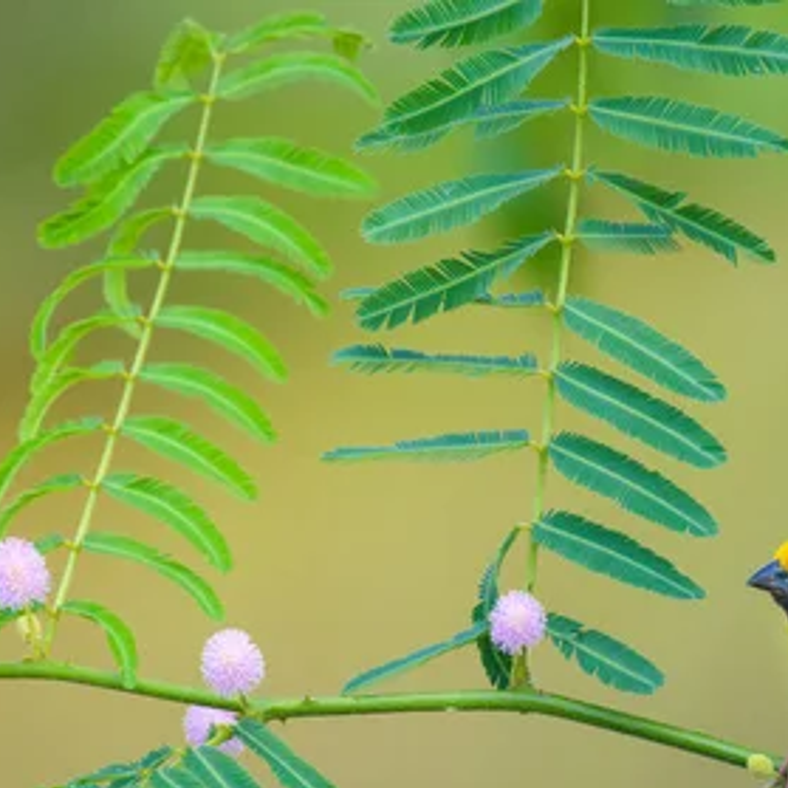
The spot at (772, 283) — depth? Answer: 1.54 meters
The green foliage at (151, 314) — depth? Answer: 0.96 meters
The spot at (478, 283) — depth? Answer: 0.95 meters
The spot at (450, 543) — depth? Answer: 1.52 meters
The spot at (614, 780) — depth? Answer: 1.53 meters
